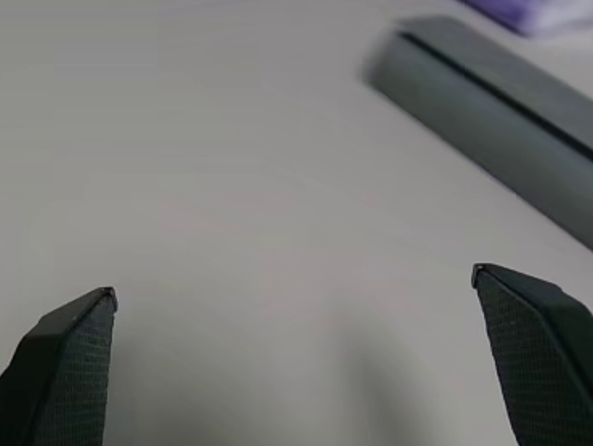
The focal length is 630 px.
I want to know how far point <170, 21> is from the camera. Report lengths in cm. I'd say 33.8 cm.
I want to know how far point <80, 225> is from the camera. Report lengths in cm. I'd say 21.5 cm.
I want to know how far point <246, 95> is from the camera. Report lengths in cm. I'd say 29.8 cm.
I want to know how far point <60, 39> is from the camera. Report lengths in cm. I'd say 30.2 cm.
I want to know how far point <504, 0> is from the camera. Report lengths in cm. I'd say 40.9 cm.
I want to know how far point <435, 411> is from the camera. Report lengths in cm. I'd say 18.8 cm.
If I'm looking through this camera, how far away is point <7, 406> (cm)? I'd estimate 8.4 cm.
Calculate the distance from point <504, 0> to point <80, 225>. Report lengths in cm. approx 31.3 cm
